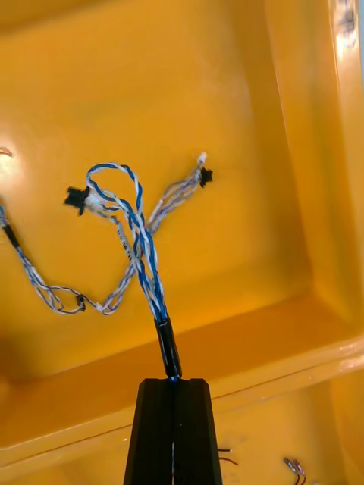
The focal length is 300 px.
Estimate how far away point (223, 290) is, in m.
0.270
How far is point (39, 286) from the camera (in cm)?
25.2
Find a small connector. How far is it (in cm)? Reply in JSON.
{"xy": [75, 198], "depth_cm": 23.5}
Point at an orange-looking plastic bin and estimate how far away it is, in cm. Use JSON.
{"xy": [271, 273], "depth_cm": 27.0}
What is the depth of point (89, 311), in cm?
26.4
